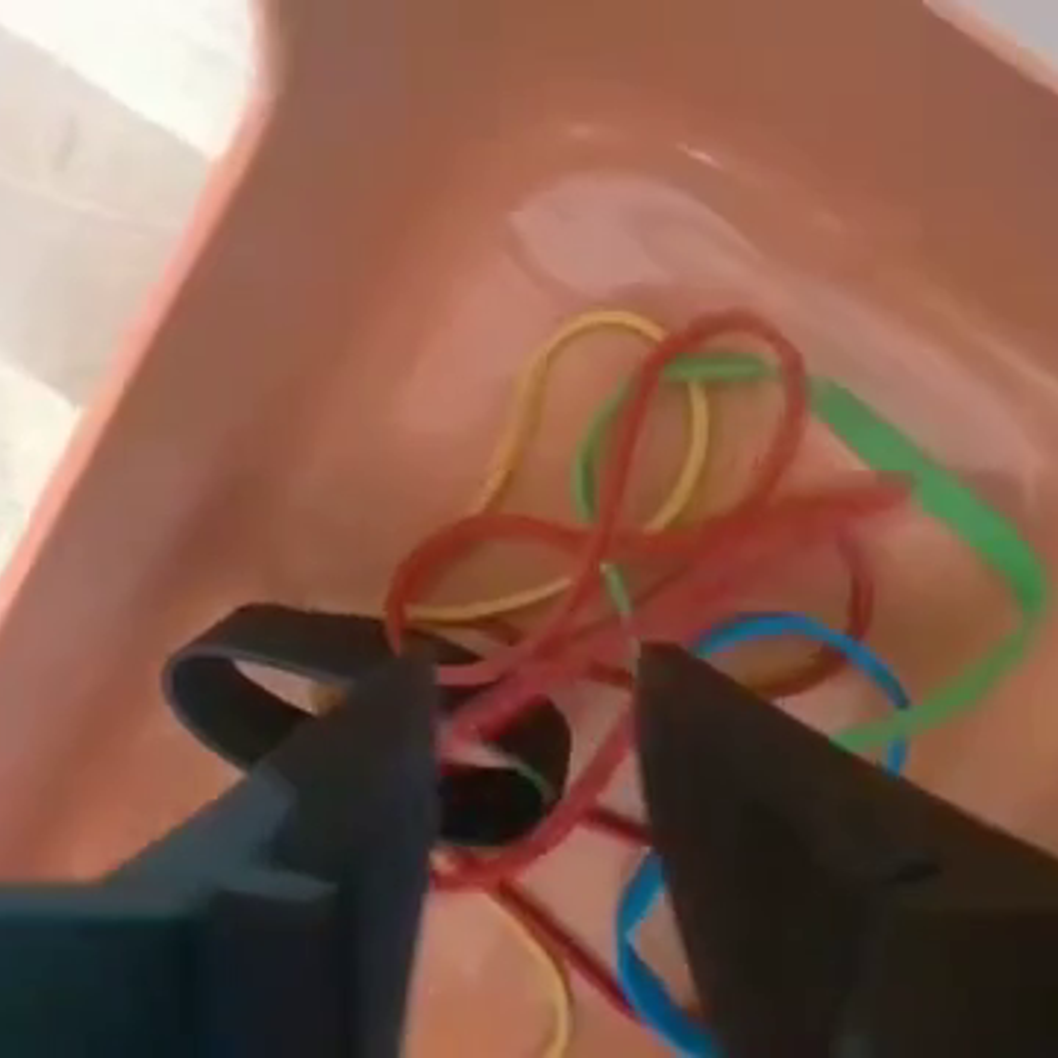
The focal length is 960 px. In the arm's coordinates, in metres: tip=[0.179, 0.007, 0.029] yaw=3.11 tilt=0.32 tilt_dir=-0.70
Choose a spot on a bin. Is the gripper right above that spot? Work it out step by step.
Bin: at (283, 354)
Spot straight below the gripper: (581, 608)
Offset right in the picture ≈ -0.041 m
Offset up in the picture ≈ 0.037 m
Picture right, in the arm's axes = (cos(yaw), sin(yaw)) = (cos(3.11), sin(3.11)) = (-1.000, 0.032)
Picture up, in the arm's axes = (-sin(yaw), cos(yaw)) = (-0.032, -1.000)
Move = offset right * picture right + offset up * picture up = -0.041 * (-1.000, 0.032) + 0.037 * (-0.032, -1.000) = (0.040, -0.038) m
Goal = tip + move = (0.179, 0.007) + (0.040, -0.038) = (0.219, -0.031) m
Distance to move = sqrt(0.040^2 + (-0.038)^2) = 0.055 m
Lined up (within 0.02 m)? 0.055 >= 0.02, so no
